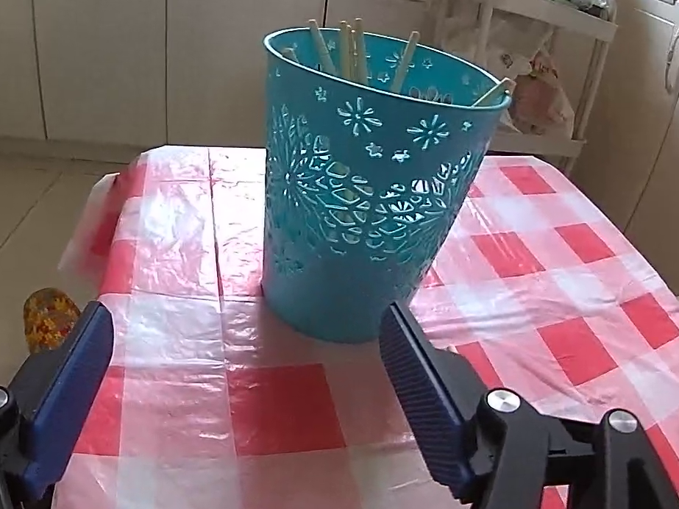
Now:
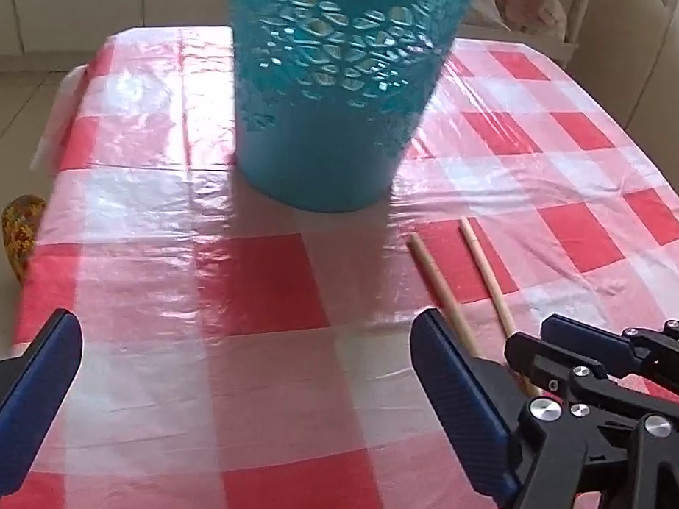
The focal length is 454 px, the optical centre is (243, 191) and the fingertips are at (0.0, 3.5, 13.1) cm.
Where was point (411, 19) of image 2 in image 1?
[429, 188]
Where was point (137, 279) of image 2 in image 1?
[177, 402]
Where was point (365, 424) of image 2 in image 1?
out of view
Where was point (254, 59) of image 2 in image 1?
[288, 214]
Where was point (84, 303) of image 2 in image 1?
[129, 422]
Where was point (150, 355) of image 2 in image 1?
[189, 470]
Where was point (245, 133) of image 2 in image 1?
[275, 273]
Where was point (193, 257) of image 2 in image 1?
[226, 383]
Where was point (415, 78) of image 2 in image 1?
[429, 234]
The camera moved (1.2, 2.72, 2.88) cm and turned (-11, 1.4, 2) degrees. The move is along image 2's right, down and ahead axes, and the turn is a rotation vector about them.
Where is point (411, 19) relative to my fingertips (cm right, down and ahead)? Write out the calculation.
Same point in image 1: (429, 188)
Lens distortion: too large to triangulate
Depth ≈ 16.3 cm
Right of the camera ≈ 6.7 cm
Down from the camera ≈ -6.8 cm
From the fingertips = (right, down, depth) - fingertips = (6.7, -6.8, 16.3) - (0.0, 3.5, 13.1) = (6.7, -10.3, 3.2) cm
If I closed now, would that point be between the fingertips? no
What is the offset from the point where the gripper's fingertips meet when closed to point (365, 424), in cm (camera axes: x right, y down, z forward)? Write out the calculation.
Same point in image 1: out of view, so can't triangulate
Depth ≈ 15.6 cm
Right of the camera ≈ 4.8 cm
Down from the camera ≈ 9.1 cm
From the fingertips = (right, down, depth) - fingertips = (4.8, 9.1, 15.6) - (0.0, 3.5, 13.1) = (4.8, 5.6, 2.5) cm
If I closed now, would that point be between the fingertips? no
